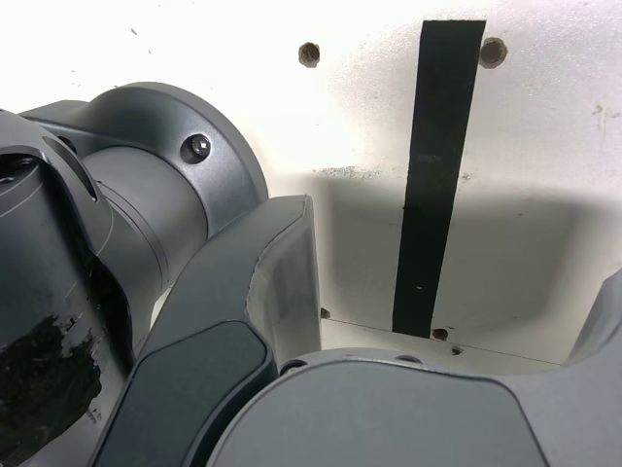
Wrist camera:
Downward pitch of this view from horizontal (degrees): 53
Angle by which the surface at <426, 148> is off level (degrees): 1
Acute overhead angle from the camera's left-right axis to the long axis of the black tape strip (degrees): 87
